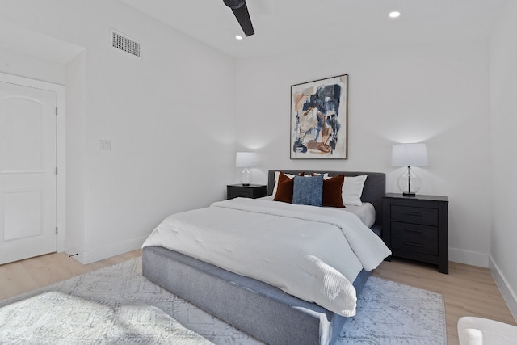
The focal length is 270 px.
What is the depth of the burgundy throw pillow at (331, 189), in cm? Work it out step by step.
Edges: (337, 175), (337, 208)
True size ~ 37.6 cm
Apparent size = 208 - 175 = 33 px
Distance = focal length * true size / apparent size = 270 * 37.6 / 33 = 307.6 cm
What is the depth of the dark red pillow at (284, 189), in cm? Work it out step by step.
Edges: (283, 172), (279, 201)
True size ~ 36.4 cm
Apparent size = sqrt((283 - 279)**2 + (201 - 172)**2) = 29 px
Distance = focal length * true size / apparent size = 270 * 36.4 / 29 = 338.9 cm
